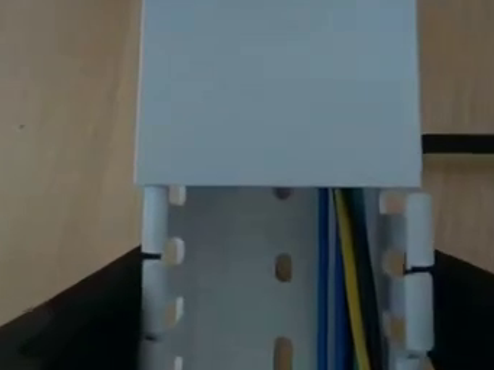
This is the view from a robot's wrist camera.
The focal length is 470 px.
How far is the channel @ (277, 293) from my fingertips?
9 mm
